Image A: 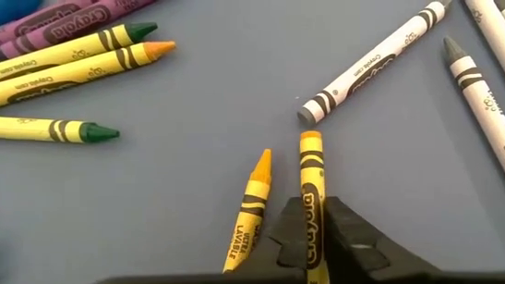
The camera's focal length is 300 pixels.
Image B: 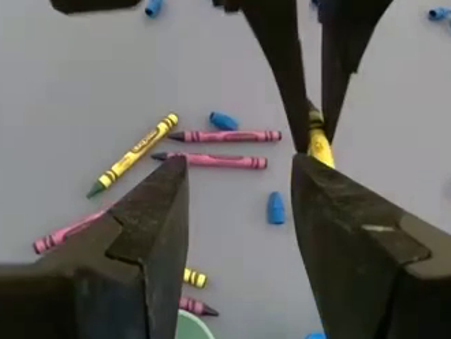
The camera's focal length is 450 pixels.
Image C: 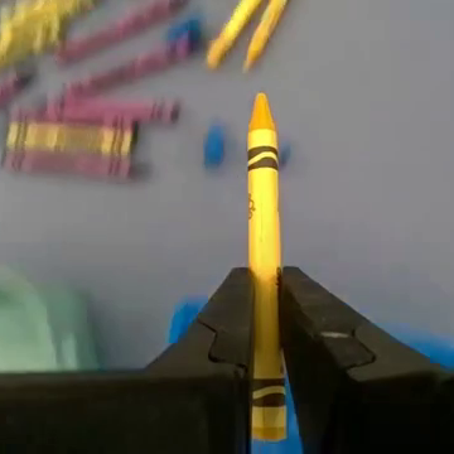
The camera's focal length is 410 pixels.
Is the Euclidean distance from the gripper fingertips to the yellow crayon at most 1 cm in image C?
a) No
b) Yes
a)
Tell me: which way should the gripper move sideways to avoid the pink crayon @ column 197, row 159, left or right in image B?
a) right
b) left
a)
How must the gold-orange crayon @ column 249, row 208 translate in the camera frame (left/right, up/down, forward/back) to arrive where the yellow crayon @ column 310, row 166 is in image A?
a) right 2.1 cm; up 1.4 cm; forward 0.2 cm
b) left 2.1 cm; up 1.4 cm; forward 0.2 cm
a)
